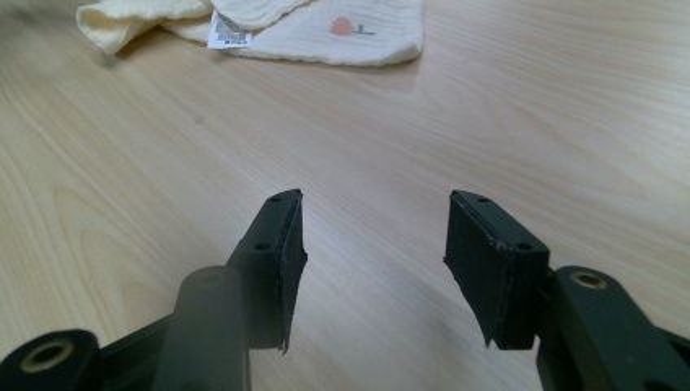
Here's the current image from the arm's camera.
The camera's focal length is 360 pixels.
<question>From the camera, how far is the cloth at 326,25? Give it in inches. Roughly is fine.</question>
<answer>10 in</answer>
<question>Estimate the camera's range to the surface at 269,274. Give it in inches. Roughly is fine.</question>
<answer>3 in</answer>
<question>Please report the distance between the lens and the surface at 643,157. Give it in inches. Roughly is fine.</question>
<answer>6 in</answer>
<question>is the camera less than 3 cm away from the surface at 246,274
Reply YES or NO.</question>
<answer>NO</answer>
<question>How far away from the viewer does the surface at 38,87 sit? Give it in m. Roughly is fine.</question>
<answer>0.25 m</answer>
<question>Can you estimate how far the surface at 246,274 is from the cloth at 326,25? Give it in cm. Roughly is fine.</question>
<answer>23 cm</answer>
